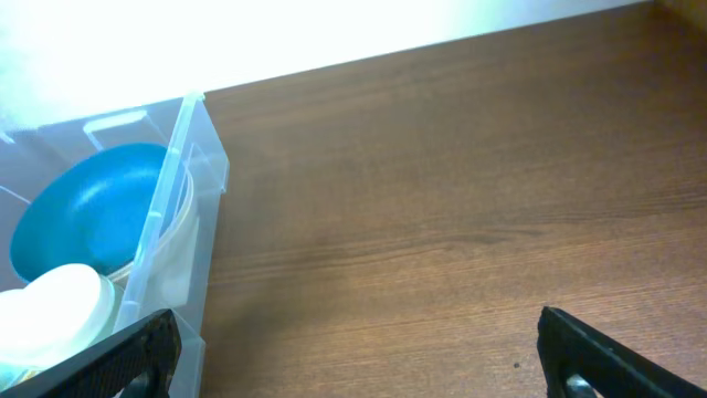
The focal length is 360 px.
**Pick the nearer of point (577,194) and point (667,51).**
Of point (667,51) and point (577,194), the one nearer the lens is point (577,194).

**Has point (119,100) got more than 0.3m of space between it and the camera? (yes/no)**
Yes

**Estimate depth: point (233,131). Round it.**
In this image, the depth of point (233,131) is roughly 0.59m.

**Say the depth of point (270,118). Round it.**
Along the camera's viewing axis, point (270,118) is 0.59m out.

